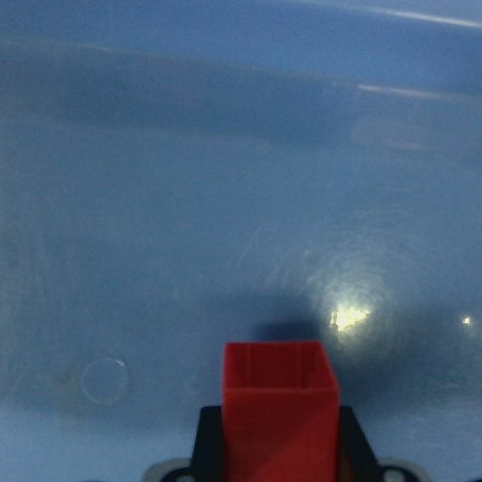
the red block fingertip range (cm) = 3
